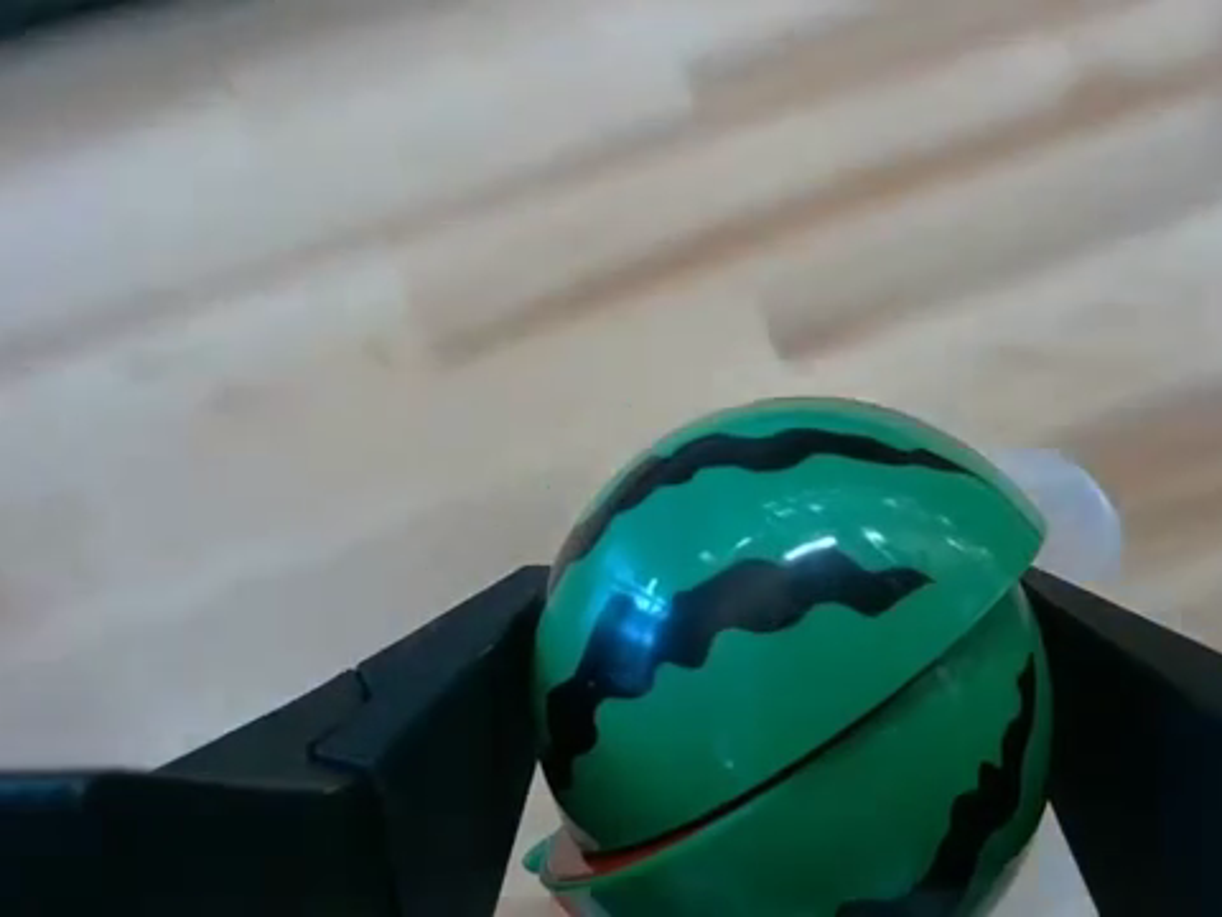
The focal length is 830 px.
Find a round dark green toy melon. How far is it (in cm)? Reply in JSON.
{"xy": [790, 640], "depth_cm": 7.5}
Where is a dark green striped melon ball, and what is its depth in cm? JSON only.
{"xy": [805, 543], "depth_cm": 7.8}
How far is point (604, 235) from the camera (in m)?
0.29
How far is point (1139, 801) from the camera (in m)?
0.08
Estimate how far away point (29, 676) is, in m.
0.26
